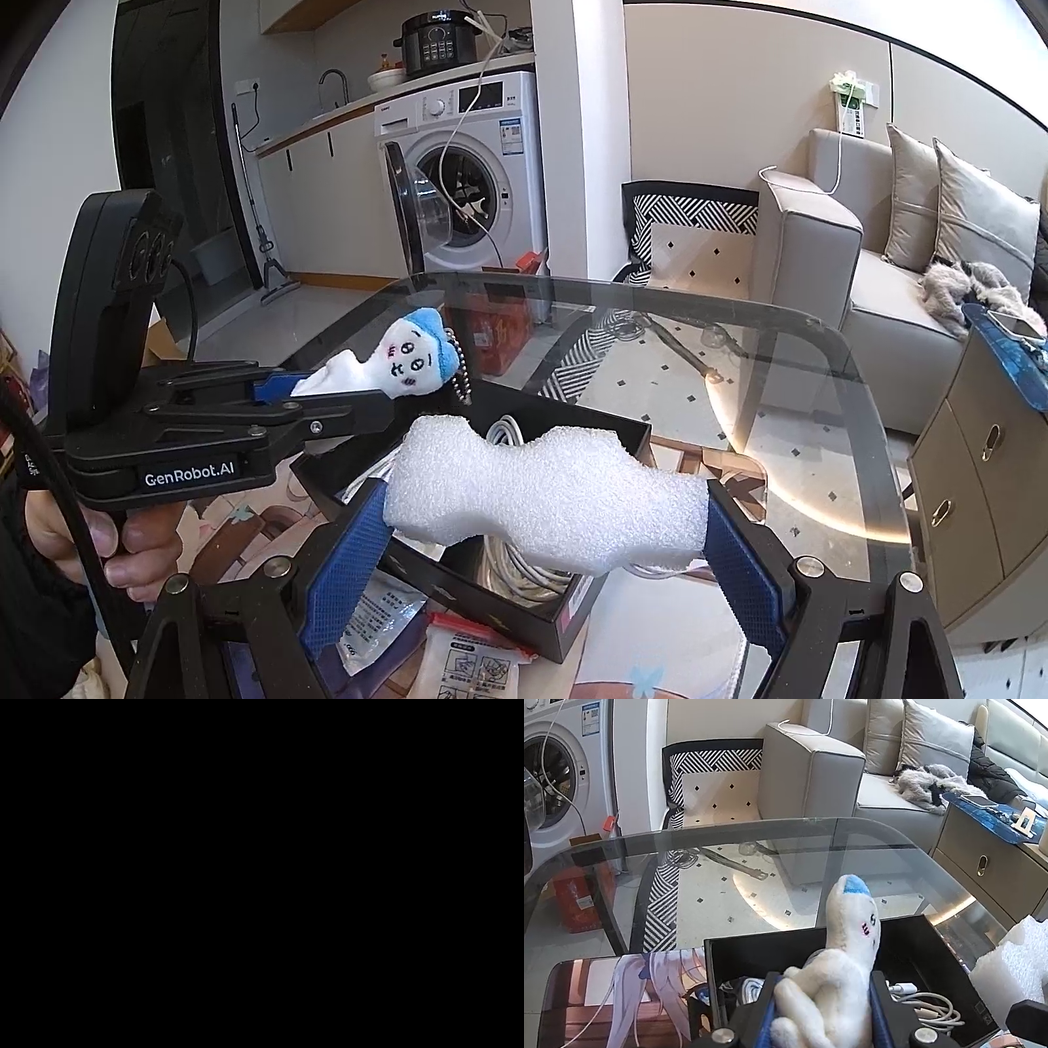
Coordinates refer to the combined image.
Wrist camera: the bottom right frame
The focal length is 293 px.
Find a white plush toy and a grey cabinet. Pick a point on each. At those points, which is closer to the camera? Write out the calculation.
White plush toy: pixel (833, 997), depth ≈ 9.7 cm
Grey cabinet: pixel (1008, 869), depth ≈ 66.0 cm
Depths: 9.7 < 66.0
Answer: white plush toy
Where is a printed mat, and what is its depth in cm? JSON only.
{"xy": [598, 1007], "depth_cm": 18.6}
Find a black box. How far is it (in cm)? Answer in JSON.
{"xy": [904, 940], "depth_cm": 24.7}
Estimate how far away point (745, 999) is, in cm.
18.7
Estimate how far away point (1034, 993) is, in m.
0.105
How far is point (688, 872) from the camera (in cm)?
37.3
